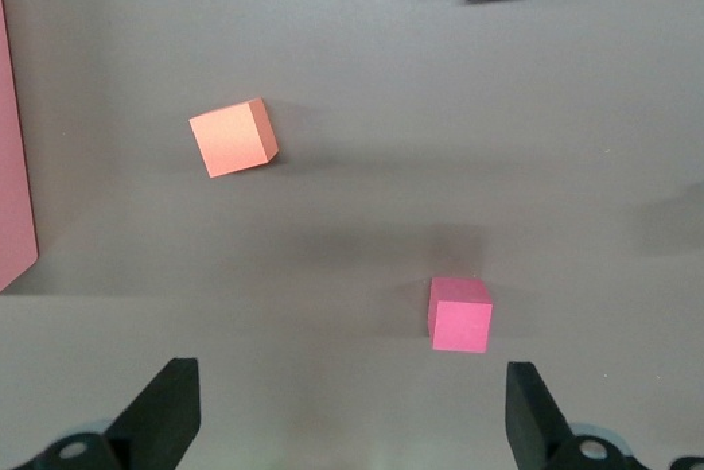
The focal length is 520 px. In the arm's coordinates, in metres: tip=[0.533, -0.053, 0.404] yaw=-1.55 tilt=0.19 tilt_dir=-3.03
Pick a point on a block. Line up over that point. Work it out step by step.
Block: pixel (236, 136)
Where the gripper would land: (370, 130)
Error right in the image ≈ -0.127 m
Error up in the image ≈ 0.010 m
Image right, in the arm's axes = (cos(yaw), sin(yaw)) = (cos(-1.55), sin(-1.55)) = (0.021, -1.000)
Image up, in the arm's axes = (-sin(yaw), cos(yaw)) = (1.000, 0.021)
Move = error right · image right + error up · image up = -0.127 · (0.021, -1.000) + 0.010 · (1.000, 0.021) = (0.007, 0.127) m
Goal = tip + move = (0.533, -0.053) + (0.007, 0.127) = (0.540, 0.074) m
Length of the move = √(0.007² + 0.127²) = 0.127 m
Lined up before moving (within 0.02 m)? 0.127 ≥ 0.02, so no
